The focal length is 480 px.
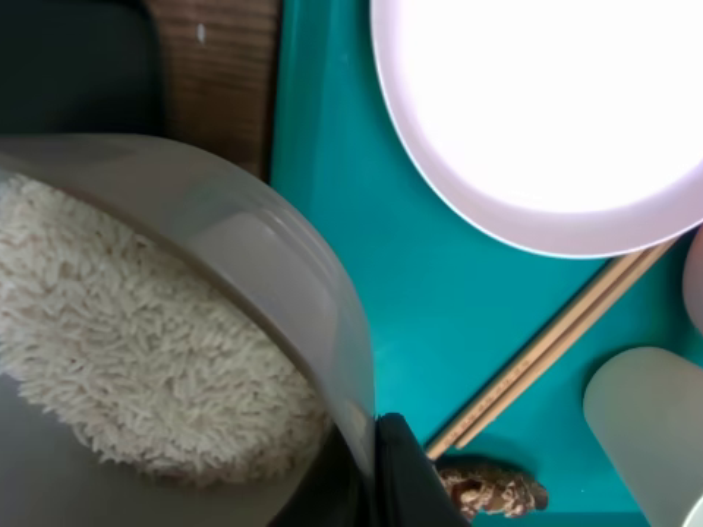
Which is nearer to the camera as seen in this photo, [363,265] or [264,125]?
[264,125]

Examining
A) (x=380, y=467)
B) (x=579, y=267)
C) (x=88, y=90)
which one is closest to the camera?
(x=380, y=467)

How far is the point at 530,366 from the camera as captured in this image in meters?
0.233

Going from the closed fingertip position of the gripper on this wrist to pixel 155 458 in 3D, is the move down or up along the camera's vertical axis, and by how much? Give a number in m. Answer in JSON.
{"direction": "down", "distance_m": 0.019}

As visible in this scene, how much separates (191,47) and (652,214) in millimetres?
198

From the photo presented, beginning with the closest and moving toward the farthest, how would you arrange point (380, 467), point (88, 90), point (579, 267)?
point (380, 467) < point (88, 90) < point (579, 267)

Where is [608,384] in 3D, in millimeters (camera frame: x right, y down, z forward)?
(126, 59, 227)

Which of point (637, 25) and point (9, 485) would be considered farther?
point (637, 25)

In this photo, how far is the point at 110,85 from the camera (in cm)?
17.7

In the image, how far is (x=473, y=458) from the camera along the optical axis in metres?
0.253

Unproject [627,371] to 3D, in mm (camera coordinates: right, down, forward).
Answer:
(135, 53, 225)

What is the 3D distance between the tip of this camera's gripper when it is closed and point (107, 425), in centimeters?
7.8

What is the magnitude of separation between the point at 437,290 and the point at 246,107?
11.2 centimetres

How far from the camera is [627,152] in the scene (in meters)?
0.197

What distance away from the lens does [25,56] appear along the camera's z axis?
0.171 m

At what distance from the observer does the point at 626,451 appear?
202mm

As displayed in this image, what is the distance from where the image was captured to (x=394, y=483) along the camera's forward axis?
6.4cm

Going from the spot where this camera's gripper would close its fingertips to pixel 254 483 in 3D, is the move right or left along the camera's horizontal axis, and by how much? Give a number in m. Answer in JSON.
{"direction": "left", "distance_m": 0.029}

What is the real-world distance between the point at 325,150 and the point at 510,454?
190mm

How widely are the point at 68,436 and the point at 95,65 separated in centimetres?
12.7

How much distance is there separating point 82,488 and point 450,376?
162 mm

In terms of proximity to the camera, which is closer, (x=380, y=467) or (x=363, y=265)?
(x=380, y=467)

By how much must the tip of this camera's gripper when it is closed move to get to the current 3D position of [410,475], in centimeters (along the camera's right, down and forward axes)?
(0.5, -0.4, -2.9)

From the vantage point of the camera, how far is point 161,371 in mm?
126

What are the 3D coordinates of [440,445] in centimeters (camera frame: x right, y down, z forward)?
(4.6, 9.4, 24.4)

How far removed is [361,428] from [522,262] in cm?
16.2

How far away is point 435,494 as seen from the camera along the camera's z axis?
0.201ft
